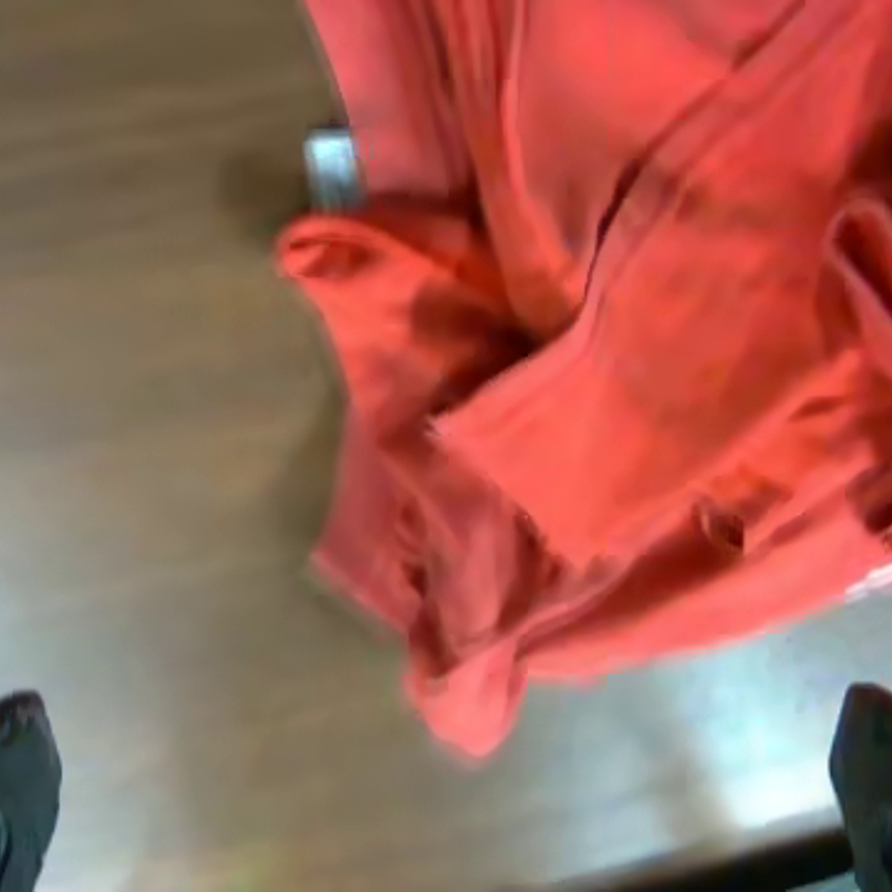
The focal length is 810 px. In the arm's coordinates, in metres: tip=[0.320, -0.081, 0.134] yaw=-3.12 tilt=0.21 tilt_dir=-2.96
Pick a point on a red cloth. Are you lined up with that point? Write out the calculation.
Red cloth: pixel (650, 288)
Spot straight below the gripper: (341, 367)
Error right in the image ≈ 0.082 m
Error up in the image ≈ 0.020 m
Image right, in the arm's axes = (cos(yaw), sin(yaw)) = (cos(-3.12), sin(-3.12)) = (-1.000, -0.022)
Image up, in the arm's axes = (-sin(yaw), cos(yaw)) = (0.022, -1.000)
Move = error right × image right + error up × image up = 0.082 × (-1.000, -0.022) + 0.020 × (0.022, -1.000) = (-0.082, -0.022) m
New position = tip + move = (0.320, -0.081) + (-0.082, -0.022) = (0.238, -0.103) m
Length of the move = √((-0.082)² + (-0.022)²) = 0.085 m
Lined up (within 0.02 m)? 0.085 ≥ 0.02, so no
